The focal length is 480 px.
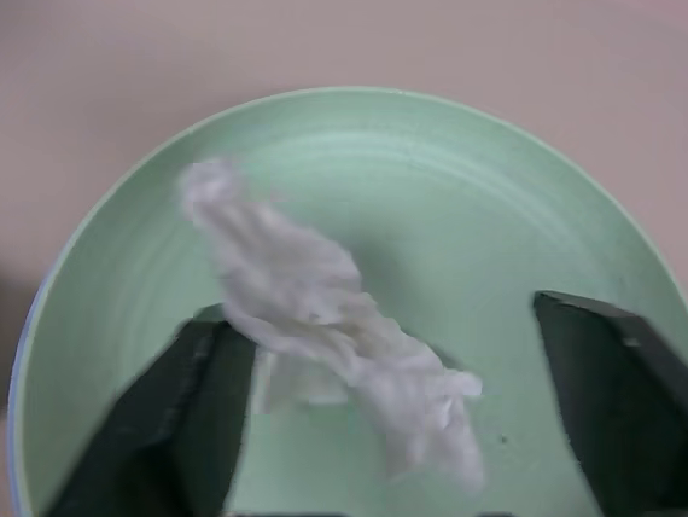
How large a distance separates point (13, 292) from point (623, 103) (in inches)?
10.81

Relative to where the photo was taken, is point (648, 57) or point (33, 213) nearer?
point (33, 213)

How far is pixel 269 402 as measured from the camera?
0.129m

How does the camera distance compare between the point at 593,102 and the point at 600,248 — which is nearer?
the point at 600,248

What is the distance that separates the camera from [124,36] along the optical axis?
202 millimetres

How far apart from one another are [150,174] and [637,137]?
0.220m

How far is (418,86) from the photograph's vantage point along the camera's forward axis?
220 millimetres

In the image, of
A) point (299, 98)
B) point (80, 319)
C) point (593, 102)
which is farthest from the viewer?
point (593, 102)

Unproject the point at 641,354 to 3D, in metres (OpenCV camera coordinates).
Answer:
(0.044, 0.014, 0.070)

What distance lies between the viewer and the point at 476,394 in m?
0.125

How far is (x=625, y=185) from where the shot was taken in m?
0.211

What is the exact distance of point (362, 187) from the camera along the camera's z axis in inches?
7.13

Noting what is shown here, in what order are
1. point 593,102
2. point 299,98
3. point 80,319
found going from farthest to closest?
point 593,102 → point 299,98 → point 80,319

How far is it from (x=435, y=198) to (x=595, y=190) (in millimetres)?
59

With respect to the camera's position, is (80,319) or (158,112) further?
(158,112)

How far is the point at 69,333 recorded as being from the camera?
128 millimetres

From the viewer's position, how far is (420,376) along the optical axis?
0.381ft

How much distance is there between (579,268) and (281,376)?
11.7 centimetres

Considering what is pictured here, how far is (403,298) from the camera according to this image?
165 millimetres

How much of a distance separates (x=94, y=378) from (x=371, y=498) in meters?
0.084

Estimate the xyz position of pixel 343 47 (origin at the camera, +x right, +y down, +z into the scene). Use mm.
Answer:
(0, -99, 222)

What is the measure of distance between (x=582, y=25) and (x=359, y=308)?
0.241 metres

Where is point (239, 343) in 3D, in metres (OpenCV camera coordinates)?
(-0.018, 0.015, 0.082)
